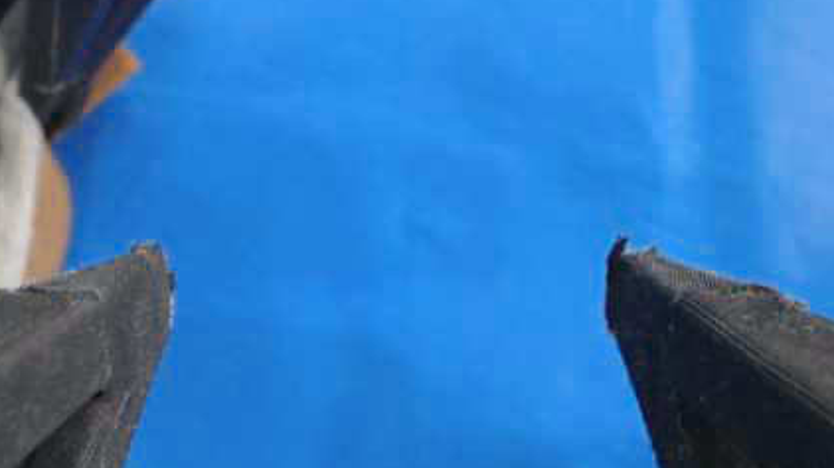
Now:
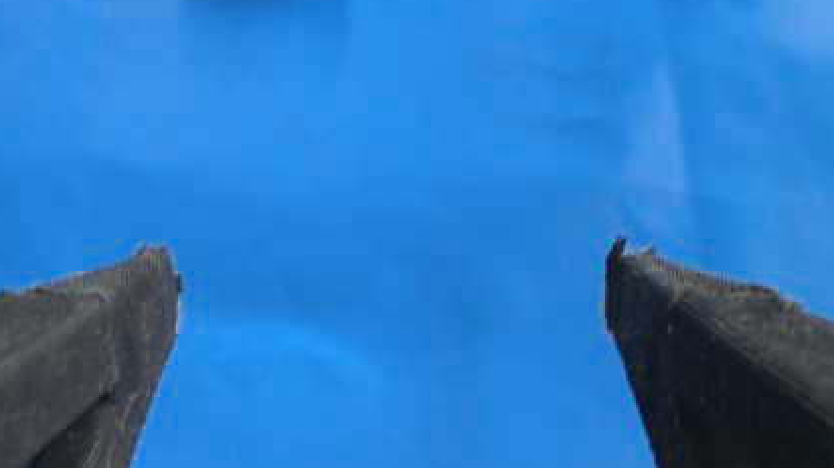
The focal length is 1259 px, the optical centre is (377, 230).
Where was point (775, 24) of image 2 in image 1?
out of view
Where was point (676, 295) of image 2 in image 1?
on the gripper
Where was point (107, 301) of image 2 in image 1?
on the gripper
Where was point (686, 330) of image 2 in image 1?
on the gripper
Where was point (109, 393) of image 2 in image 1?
on the gripper
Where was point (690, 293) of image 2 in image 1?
on the gripper
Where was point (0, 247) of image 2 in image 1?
out of view
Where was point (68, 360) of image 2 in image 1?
on the gripper
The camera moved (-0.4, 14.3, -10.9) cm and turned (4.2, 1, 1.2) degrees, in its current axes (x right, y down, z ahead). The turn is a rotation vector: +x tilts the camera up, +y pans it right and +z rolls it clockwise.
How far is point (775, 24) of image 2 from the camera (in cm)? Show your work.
In image 1: out of view, so can't triangulate
Depth by eye ≈ 43.7 cm
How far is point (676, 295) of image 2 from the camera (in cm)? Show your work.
In image 1: it moves with the camera, so can't triangulate
Depth by eye ≈ 13.7 cm
